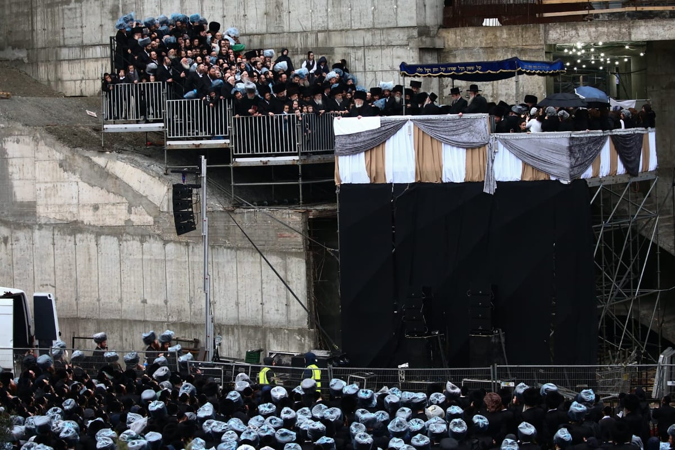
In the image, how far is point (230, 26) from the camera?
88.1 feet

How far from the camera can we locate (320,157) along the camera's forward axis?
22.8m

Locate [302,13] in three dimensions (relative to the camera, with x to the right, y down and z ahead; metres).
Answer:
(-0.82, -5.03, 26.25)

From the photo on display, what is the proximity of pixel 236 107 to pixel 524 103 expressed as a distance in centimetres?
608

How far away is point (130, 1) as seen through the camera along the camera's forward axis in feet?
90.5

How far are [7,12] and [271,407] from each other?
61.4 ft

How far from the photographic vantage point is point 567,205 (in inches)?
782

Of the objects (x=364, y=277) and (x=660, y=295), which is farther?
(x=660, y=295)

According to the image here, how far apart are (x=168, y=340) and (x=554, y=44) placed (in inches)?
457

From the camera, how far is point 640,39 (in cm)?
2516

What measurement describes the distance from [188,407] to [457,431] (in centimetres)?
374

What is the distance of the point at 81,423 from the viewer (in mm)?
14461

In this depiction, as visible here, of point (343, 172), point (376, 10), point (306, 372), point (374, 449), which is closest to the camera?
point (374, 449)

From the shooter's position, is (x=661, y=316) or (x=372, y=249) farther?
(x=661, y=316)

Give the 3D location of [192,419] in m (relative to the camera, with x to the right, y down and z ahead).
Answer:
(-1.88, 2.52, 14.25)

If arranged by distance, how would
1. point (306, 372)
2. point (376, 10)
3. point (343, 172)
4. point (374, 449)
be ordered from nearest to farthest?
1. point (374, 449)
2. point (306, 372)
3. point (343, 172)
4. point (376, 10)

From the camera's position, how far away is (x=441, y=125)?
20.4 metres

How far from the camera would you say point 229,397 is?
594 inches

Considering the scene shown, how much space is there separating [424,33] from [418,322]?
8.89 m

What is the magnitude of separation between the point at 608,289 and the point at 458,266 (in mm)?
4890

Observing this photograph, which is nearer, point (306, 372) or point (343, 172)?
point (306, 372)

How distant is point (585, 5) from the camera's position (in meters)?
25.7

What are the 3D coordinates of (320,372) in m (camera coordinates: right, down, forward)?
(-0.28, 2.41, 18.08)
